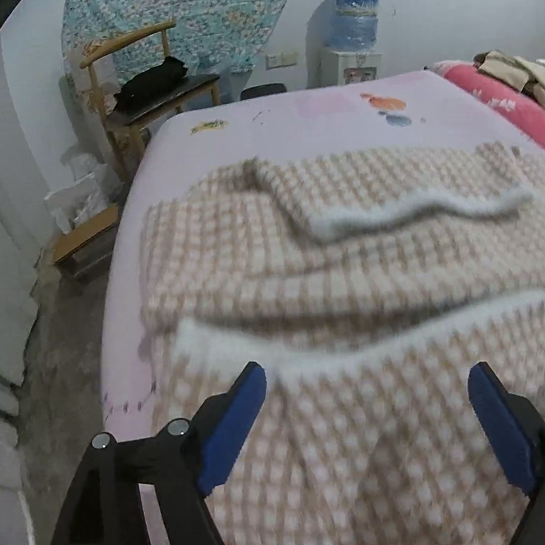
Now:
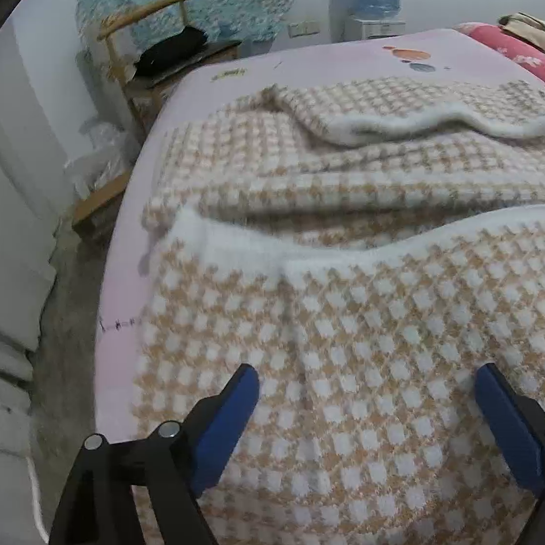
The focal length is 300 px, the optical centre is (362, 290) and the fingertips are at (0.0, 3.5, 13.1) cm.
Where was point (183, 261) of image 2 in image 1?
[190, 375]
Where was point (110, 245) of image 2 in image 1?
[105, 323]
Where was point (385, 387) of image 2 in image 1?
[371, 472]
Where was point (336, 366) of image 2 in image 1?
[330, 456]
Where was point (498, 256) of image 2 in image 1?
[466, 357]
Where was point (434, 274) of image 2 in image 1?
[409, 376]
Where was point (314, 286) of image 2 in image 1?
[307, 390]
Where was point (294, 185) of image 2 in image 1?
[283, 296]
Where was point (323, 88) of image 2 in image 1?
[303, 165]
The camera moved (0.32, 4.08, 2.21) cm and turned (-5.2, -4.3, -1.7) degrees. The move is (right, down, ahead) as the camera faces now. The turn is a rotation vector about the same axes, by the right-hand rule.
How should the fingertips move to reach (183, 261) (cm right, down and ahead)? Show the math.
Same point in image 1: (190, 375)
Lens distortion: too large to triangulate
Depth by eye: about 12.3 cm
Right of the camera: about -8.5 cm
Down from the camera: about -1.4 cm
Offset = (right, down, depth) - fingertips = (-8.5, -1.4, 12.3) - (0.0, 3.5, 13.1) = (-8.5, -4.9, -0.8) cm
If I closed now, would that point be between the fingertips? no
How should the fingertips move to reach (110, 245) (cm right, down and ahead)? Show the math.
Same point in image 1: (105, 323)
Lens distortion: too large to triangulate
Depth by eye: about 18.5 cm
Right of the camera: about -21.2 cm
Down from the camera: about -3.8 cm
Offset = (right, down, depth) - fingertips = (-21.2, -3.8, 18.5) - (0.0, 3.5, 13.1) = (-21.2, -7.3, 5.4) cm
If I closed now, would that point be between the fingertips? no
